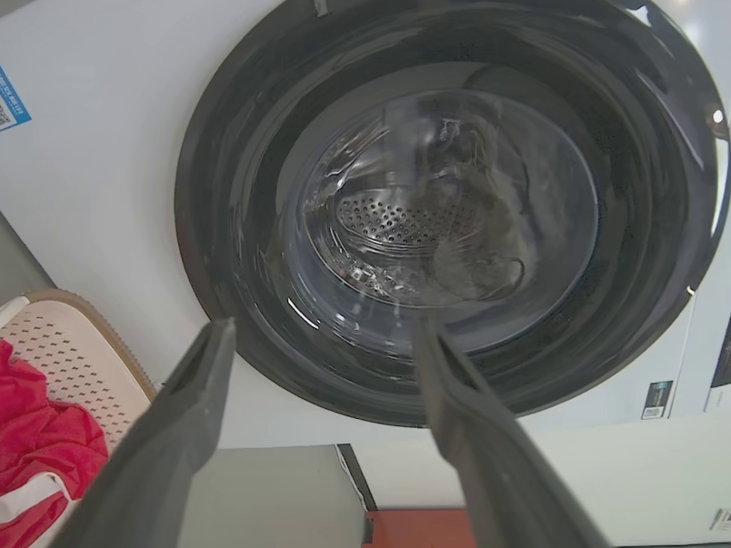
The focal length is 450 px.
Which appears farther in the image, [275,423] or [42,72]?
[275,423]

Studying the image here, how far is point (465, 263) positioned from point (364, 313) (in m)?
0.125

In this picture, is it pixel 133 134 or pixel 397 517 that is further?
pixel 397 517

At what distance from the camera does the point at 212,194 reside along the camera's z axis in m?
0.383

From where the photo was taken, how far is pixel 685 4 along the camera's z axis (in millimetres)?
300

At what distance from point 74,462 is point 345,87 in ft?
1.420

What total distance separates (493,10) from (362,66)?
95mm

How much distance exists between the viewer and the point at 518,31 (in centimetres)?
29.5

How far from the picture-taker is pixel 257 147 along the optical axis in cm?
36.3

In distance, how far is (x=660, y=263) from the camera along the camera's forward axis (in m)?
0.399

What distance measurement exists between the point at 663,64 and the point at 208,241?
383mm

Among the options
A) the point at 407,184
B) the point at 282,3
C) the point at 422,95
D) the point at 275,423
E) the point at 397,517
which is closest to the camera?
the point at 282,3

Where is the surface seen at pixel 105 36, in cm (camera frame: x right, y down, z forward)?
(-20.8, -19.1, 32.6)

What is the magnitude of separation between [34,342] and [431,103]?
1.444ft

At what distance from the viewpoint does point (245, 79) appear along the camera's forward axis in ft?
1.057

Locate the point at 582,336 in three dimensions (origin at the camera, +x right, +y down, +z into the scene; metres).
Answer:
(0.218, 0.063, 0.464)

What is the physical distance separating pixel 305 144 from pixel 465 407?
330 millimetres

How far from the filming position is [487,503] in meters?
0.071

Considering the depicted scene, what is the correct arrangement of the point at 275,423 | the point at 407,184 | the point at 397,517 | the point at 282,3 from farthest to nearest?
the point at 397,517
the point at 275,423
the point at 407,184
the point at 282,3

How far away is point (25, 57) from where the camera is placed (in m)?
0.337

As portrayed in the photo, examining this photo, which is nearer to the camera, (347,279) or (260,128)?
(260,128)

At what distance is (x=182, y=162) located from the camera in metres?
0.366

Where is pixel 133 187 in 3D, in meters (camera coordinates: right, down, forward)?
(-0.224, -0.083, 0.402)
